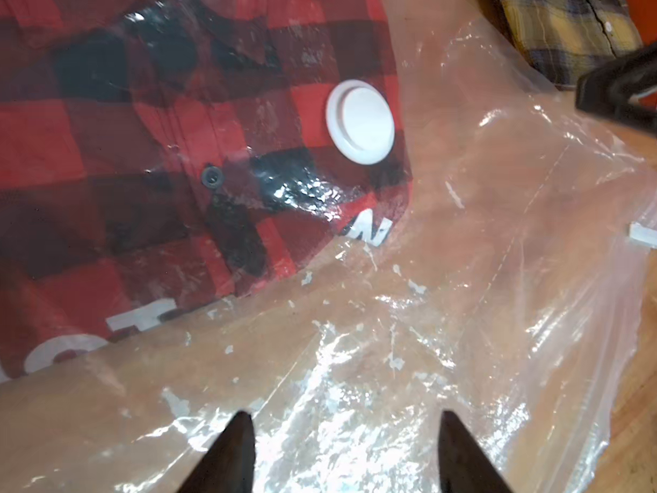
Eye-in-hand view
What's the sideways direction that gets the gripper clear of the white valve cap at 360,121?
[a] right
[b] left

b

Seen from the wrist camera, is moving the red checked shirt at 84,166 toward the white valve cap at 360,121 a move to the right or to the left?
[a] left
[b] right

b

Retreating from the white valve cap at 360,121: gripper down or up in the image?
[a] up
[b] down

b

